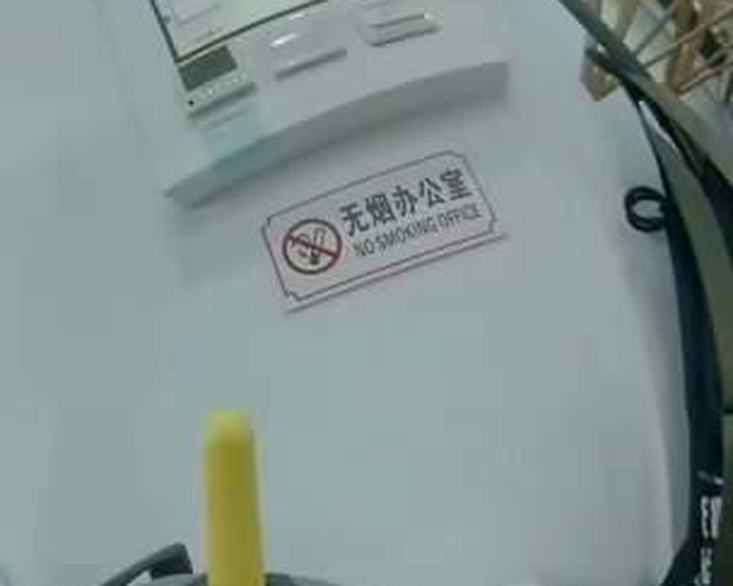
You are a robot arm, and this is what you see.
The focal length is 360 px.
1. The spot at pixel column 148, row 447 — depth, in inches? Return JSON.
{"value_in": 13.6}
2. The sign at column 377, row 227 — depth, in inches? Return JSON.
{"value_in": 16.5}
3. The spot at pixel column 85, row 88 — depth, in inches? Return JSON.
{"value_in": 18.5}
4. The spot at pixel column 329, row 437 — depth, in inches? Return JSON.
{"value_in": 14.1}
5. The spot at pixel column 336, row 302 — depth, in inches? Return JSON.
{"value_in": 15.6}
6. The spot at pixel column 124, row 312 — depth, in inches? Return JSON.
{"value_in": 15.3}
